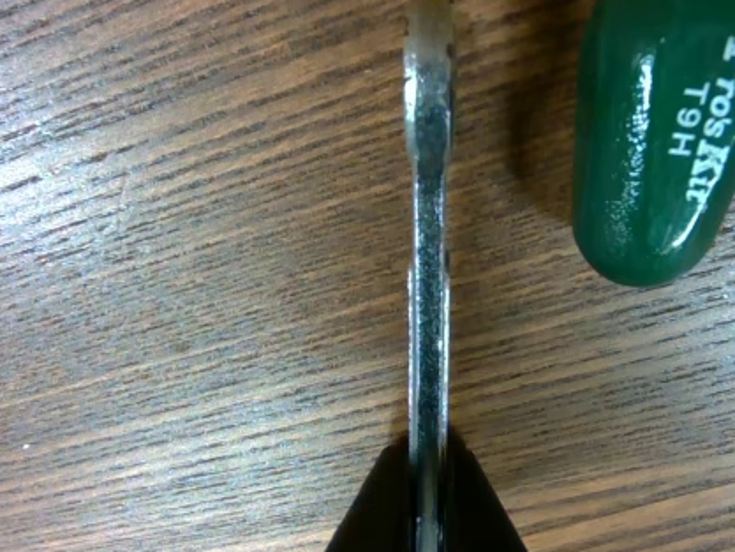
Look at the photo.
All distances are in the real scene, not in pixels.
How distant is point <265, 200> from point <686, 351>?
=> 2.6 inches
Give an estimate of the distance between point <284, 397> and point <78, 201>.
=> 1.7 inches
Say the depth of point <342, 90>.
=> 3.0 inches
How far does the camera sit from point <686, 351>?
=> 3.2 inches
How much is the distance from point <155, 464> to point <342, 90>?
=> 2.8 inches
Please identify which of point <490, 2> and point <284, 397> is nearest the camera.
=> point <490, 2>
